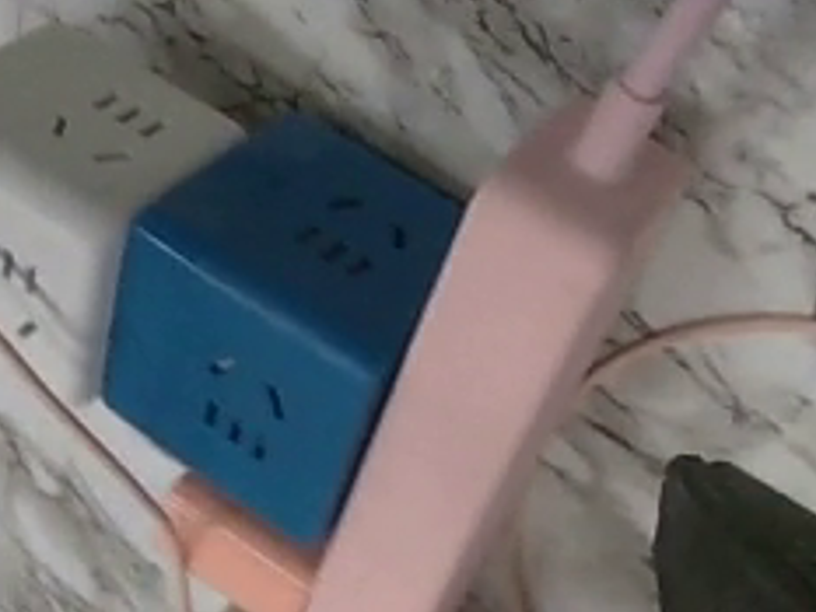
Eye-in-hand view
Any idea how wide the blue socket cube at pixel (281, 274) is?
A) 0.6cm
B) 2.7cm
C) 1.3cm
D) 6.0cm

D) 6.0cm

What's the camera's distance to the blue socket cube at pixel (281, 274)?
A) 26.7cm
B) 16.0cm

A) 26.7cm

